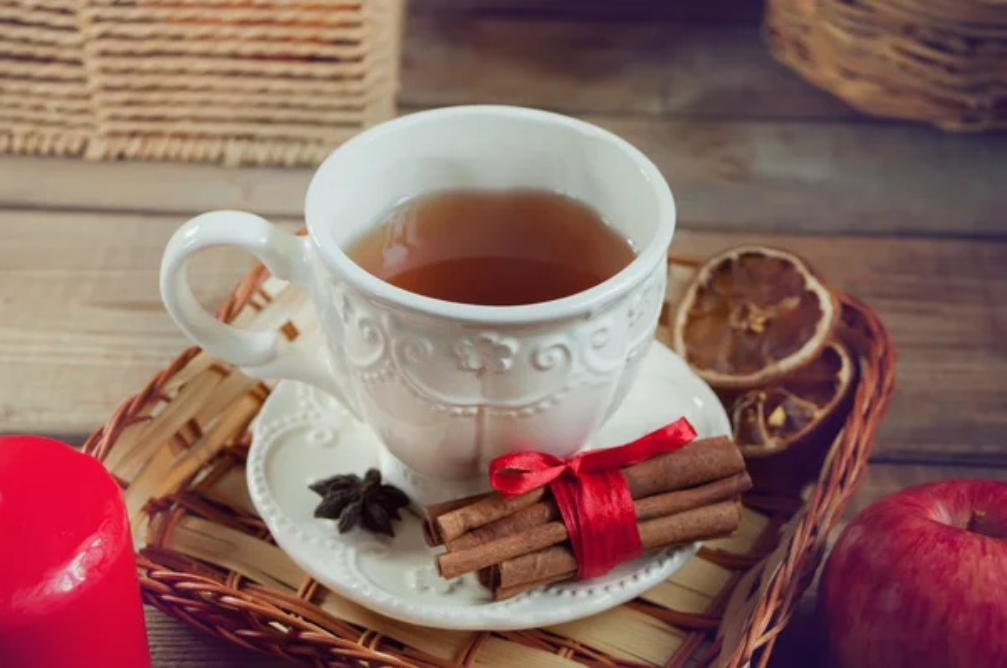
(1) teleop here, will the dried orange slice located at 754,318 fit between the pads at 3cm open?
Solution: no
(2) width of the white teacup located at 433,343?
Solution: It's about 9.5cm across.
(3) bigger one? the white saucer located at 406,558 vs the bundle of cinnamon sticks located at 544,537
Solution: It'd be the white saucer.
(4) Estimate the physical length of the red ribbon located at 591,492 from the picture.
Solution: I make the red ribbon located at 591,492 about 5.2cm.
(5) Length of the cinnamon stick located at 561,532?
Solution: Looks like 8.2cm.
